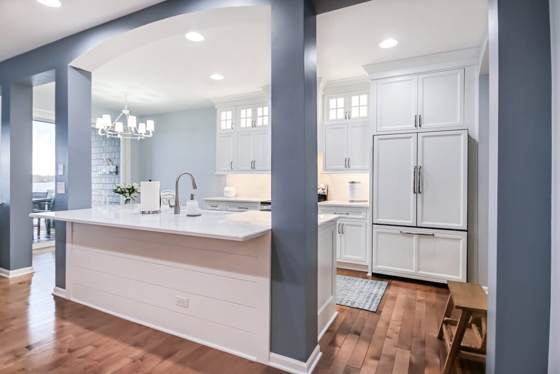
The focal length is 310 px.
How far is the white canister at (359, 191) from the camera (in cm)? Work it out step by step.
Endpoints: (358, 181), (358, 202)
Physical size ≈ 29.5 cm
Size in the image = 202 − 181 = 21 px
Distance = focal length × physical size / size in the image = 310 × 29.5 / 21 = 435.5 cm
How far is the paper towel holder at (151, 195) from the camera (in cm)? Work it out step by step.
Endpoints: (149, 180), (150, 214)
Physical size ≈ 29.5 cm
Size in the image = √((150 − 149)² + (214 − 180)²) = 34 px
Distance = focal length × physical size / size in the image = 310 × 29.5 / 34 = 269.0 cm
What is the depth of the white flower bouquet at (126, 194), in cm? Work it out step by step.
Endpoints: (112, 191), (140, 192)
Physical size ≈ 29.5 cm
Size in the image = √((140 − 112)² + (192 − 191)²) = 28 px
Distance = focal length × physical size / size in the image = 310 × 29.5 / 28 = 326.6 cm
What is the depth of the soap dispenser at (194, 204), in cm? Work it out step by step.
Endpoints: (193, 193), (193, 216)
Physical size ≈ 19.8 cm
Size in the image = 216 − 193 = 23 px
Distance = focal length × physical size / size in the image = 310 × 19.8 / 23 = 266.9 cm
